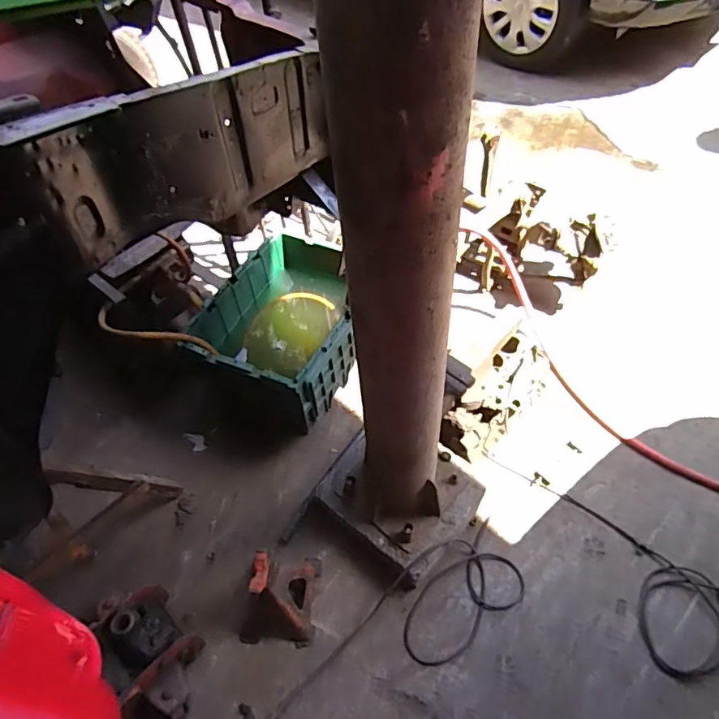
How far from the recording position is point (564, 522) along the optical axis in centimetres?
146.5

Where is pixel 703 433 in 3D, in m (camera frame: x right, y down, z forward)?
(1.040, 0.224, 1.605)

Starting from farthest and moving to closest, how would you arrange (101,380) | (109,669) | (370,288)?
(101,380), (109,669), (370,288)

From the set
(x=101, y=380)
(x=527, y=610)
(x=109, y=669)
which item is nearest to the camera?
(x=109, y=669)

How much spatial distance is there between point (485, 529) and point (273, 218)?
1.53 meters

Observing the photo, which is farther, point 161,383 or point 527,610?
point 161,383

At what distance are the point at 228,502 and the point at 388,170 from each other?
1.22 m

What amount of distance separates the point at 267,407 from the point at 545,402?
86.1cm

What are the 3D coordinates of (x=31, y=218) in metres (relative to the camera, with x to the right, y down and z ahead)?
(-0.443, -0.190, 0.718)

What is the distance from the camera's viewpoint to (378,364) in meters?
0.91

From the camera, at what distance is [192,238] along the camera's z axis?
2.40m

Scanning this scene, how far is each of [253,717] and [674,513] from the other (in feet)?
3.91

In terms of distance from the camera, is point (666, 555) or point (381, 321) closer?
point (381, 321)

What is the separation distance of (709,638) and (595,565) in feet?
0.92

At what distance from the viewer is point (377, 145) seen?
575 mm

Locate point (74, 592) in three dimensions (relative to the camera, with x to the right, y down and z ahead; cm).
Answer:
(-75.3, 61.6, 140.4)

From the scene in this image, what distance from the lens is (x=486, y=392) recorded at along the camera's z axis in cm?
146.1

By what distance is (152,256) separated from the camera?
1.67m

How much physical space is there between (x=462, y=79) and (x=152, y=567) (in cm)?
142.1

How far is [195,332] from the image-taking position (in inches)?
63.24

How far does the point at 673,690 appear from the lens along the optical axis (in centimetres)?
120.7

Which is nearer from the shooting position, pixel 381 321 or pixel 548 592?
pixel 381 321

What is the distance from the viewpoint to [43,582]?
1.33 metres
